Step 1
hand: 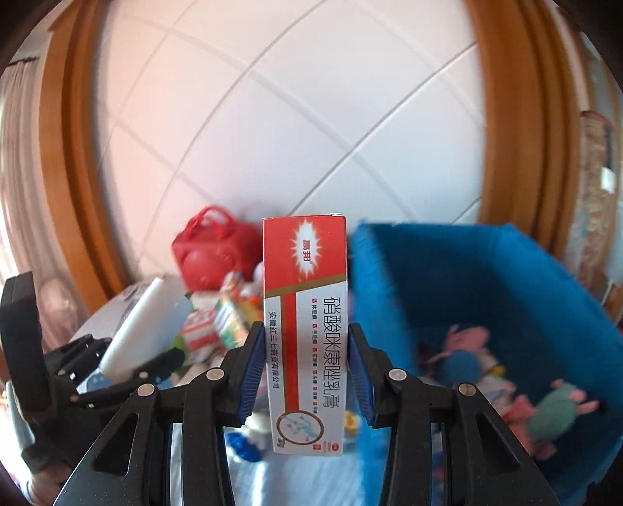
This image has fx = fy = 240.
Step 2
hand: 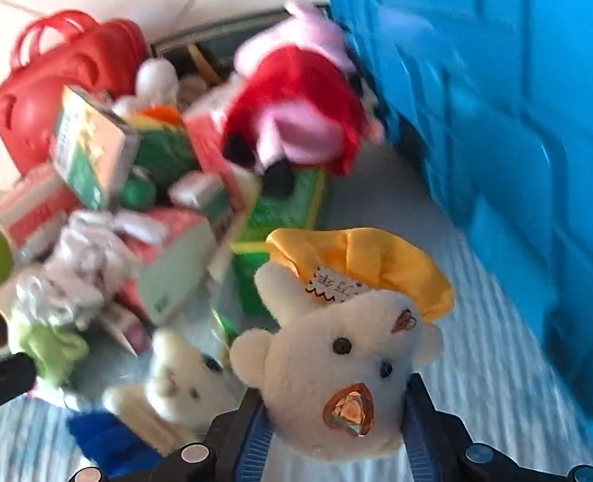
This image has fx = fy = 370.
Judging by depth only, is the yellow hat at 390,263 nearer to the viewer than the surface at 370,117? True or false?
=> True.
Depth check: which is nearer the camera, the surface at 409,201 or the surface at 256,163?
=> The surface at 256,163.
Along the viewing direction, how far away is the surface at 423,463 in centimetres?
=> 7.2cm.
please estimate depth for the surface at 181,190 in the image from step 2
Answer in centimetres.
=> 30.4cm.
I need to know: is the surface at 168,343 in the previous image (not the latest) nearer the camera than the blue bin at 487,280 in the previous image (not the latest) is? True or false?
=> True.
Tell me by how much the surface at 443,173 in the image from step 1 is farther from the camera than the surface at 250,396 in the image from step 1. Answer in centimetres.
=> 55.4cm.
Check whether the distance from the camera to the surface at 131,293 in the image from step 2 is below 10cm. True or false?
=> False.
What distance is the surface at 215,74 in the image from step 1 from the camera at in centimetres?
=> 53.7cm.
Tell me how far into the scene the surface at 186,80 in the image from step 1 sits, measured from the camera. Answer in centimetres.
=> 54.2cm.
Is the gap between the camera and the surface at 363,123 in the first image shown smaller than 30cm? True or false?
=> False.
